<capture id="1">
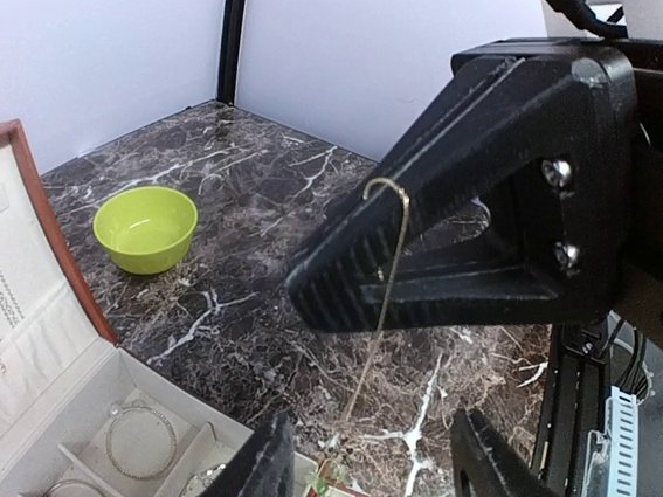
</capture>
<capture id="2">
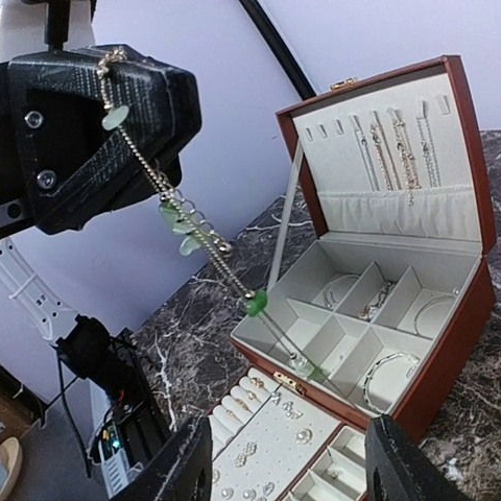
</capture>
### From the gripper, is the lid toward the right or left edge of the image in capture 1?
left

